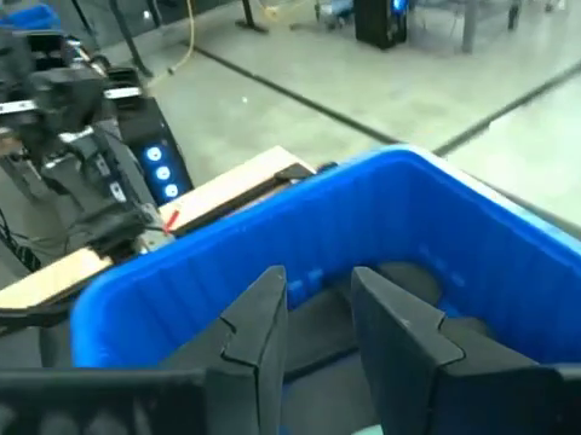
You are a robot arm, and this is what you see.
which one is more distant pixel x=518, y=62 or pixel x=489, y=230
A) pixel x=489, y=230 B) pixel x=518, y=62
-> B)
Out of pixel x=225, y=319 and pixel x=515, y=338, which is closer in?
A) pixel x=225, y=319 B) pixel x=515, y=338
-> A)
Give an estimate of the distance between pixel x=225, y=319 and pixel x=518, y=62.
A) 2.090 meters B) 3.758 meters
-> B)
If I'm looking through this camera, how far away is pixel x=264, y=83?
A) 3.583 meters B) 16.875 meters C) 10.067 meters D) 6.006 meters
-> A)
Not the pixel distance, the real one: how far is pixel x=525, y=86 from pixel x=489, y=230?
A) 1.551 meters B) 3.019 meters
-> B)
